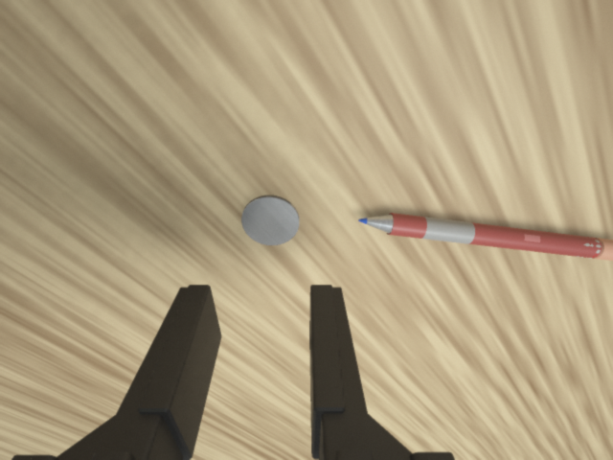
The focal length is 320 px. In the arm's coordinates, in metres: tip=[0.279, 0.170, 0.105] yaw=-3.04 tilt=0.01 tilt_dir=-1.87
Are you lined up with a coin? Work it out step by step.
Coin: at (270, 219)
Spot straight below the gripper: (271, 245)
Offset right in the picture: about 0.000 m
Offset up in the picture: about 0.013 m
Picture right, in the arm's axes = (cos(yaw), sin(yaw)) = (cos(-3.04), sin(-3.04)) = (-0.995, -0.101)
Picture up, in the arm's axes = (-sin(yaw), cos(yaw)) = (0.101, -0.995)
Move = offset right * picture right + offset up * picture up = 0.000 * (-0.995, -0.101) + 0.013 * (0.101, -0.995) = (0.001, -0.013) m
Goal = tip + move = (0.279, 0.170) + (0.001, -0.013) = (0.280, 0.157) m
Length of the move = sqrt(0.001^2 + (-0.013)^2) = 0.013 m
Lined up (within 0.02 m)? 0.013 < 0.02, so yes
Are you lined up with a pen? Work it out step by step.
Pen: at (491, 236)
Spot straight below the gripper: (271, 245)
Offset right in the picture: about 0.082 m
Offset up in the picture: about 0.010 m
Picture right, in the arm's axes = (cos(yaw), sin(yaw)) = (cos(-3.04), sin(-3.04)) = (-0.995, -0.101)
Picture up, in the arm's axes = (-sin(yaw), cos(yaw)) = (0.101, -0.995)
Move = offset right * picture right + offset up * picture up = 0.082 * (-0.995, -0.101) + 0.010 * (0.101, -0.995) = (-0.081, -0.018) m
Goal = tip + move = (0.279, 0.170) + (-0.081, -0.018) = (0.198, 0.152) m
Length of the move = sqrt((-0.081)^2 + (-0.018)^2) = 0.083 m
Lined up (within 0.02 m)? 0.083 >= 0.02, so no
